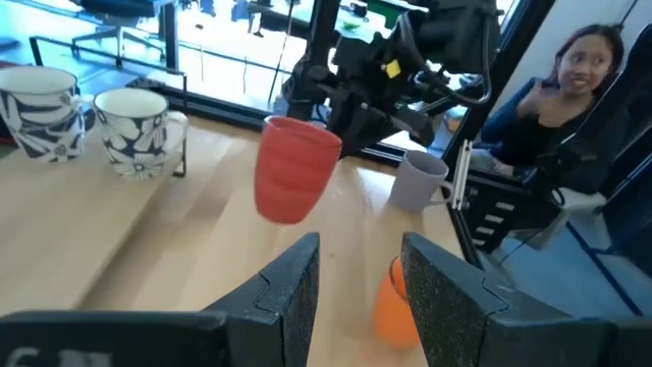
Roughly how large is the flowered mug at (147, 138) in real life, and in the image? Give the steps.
Physical size ≈ 12.2 cm
Opposite edges: (134, 88), (157, 175)
Apparent size = sqrt((157 - 134)^2 + (175 - 88)^2) = 90 px
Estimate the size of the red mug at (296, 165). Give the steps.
Physical size ≈ 11.4 cm
Opposite edges: (283, 223), (306, 122)
Apparent size = sqrt((306 - 283)^2 + (223 - 122)^2) = 104 px
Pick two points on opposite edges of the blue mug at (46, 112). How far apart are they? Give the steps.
Physical size ≈ 12.2 cm
Opposite edges: (46, 67), (46, 161)
Apparent size = 161 - 67 = 94 px
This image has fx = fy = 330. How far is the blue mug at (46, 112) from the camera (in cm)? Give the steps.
Distance = focal length * physical size / apparent size = 330 * 12.2 / 94 = 42.8 cm
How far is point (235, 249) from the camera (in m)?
0.472
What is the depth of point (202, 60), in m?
2.644
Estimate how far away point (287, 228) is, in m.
0.529
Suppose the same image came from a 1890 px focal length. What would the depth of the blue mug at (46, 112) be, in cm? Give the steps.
Distance = focal length * physical size / apparent size = 1890 * 12.2 / 94 = 245.3 cm
